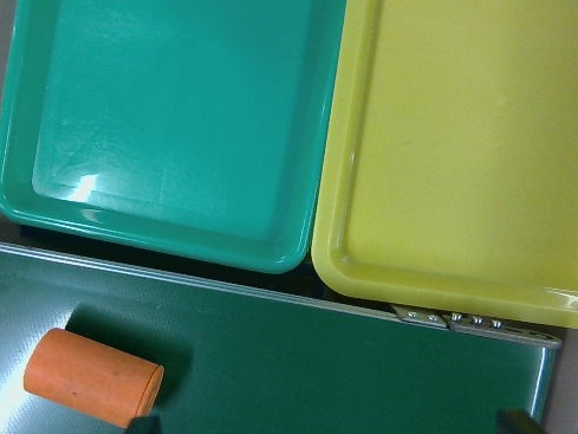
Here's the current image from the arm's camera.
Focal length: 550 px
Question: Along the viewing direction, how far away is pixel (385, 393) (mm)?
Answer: It's 383 mm away.

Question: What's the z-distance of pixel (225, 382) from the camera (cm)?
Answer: I'd say 39 cm.

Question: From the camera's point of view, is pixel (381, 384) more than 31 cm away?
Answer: Yes

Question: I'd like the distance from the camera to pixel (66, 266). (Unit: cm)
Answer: Looks like 38 cm.

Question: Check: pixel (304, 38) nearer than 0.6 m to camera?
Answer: Yes

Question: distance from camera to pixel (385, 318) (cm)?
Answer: 38 cm from the camera.

